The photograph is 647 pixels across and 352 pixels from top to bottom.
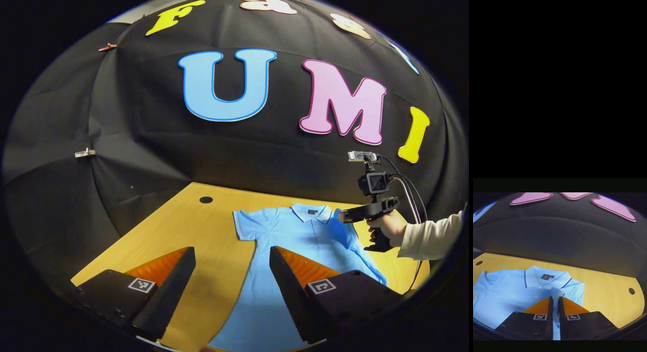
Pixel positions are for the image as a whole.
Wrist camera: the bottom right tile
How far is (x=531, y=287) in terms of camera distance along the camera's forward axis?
0.223 metres

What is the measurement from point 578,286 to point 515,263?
31.0 centimetres

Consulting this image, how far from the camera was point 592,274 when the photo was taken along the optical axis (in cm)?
33.1

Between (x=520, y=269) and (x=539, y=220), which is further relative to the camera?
(x=520, y=269)

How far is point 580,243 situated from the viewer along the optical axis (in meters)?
0.226

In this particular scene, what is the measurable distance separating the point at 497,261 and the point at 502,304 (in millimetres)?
294

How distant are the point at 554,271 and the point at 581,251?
14.1cm

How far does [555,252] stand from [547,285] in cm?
14.2

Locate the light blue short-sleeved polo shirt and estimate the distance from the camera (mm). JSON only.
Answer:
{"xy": [504, 294], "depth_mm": 169}

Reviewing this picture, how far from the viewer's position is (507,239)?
0.232 meters

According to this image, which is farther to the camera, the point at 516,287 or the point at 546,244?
the point at 546,244

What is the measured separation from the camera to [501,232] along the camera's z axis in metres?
0.190

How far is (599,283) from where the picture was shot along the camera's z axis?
0.932 ft

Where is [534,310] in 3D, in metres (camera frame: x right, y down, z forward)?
(-0.035, 0.070, 0.077)

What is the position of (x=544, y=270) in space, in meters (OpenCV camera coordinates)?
(-0.064, 0.028, 0.304)

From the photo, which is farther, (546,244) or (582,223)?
(546,244)

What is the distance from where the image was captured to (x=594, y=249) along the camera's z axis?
0.762 ft

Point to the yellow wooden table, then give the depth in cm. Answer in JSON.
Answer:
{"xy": [608, 294], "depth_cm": 23.8}

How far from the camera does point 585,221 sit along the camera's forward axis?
150 mm
